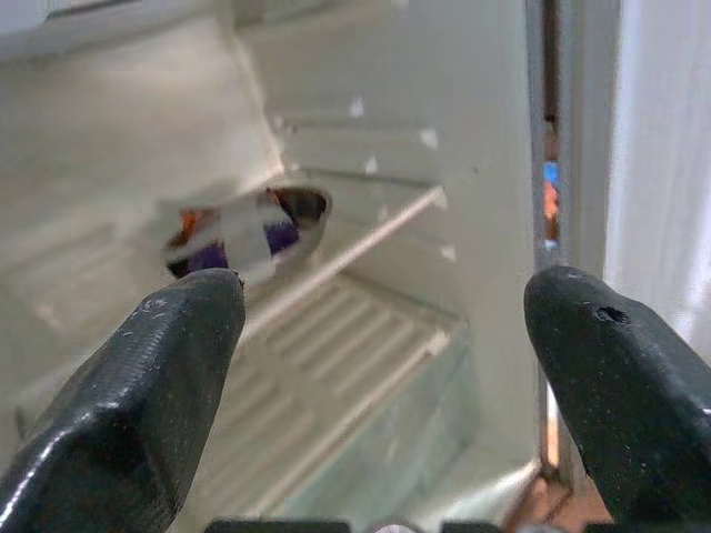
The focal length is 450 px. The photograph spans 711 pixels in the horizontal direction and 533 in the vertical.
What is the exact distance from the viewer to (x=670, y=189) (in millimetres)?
274

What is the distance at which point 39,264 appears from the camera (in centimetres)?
45.7

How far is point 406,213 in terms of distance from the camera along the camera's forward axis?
1.366ft

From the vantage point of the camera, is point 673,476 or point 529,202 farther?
point 529,202

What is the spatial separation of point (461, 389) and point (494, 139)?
0.33 metres

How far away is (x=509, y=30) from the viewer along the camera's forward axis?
315mm

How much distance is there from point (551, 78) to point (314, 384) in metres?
0.36

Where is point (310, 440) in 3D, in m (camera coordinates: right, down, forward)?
(-0.048, 0.168, 0.440)

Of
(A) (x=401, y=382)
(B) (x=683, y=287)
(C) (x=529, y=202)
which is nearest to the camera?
(B) (x=683, y=287)

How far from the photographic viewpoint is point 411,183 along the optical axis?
464 mm

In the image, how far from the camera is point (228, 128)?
555 millimetres

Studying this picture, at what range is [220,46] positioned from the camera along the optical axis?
1.712ft

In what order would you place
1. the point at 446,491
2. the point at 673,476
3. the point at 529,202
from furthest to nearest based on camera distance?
the point at 446,491 → the point at 529,202 → the point at 673,476

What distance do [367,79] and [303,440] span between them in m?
0.35

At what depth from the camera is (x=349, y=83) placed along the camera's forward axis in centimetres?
44.6

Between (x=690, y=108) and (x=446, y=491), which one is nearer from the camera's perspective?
(x=690, y=108)

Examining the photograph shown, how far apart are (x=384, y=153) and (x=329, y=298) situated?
21.7cm

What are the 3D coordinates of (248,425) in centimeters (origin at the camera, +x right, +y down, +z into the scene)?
(-11.7, 16.5, 47.1)

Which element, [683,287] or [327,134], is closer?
[683,287]

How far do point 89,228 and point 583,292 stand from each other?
0.52 metres

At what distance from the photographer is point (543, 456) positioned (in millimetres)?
604

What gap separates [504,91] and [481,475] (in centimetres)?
49.3

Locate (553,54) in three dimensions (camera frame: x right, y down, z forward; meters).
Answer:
(0.131, -0.145, 0.306)
